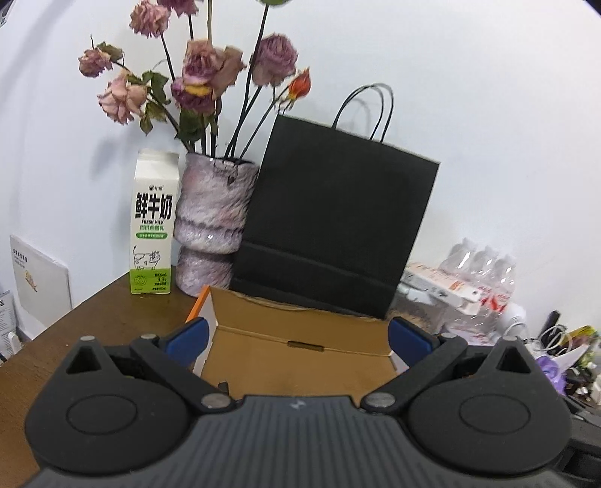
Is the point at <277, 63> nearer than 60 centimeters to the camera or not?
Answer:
yes
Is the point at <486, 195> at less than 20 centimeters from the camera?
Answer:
no
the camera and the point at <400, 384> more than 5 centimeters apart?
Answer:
yes
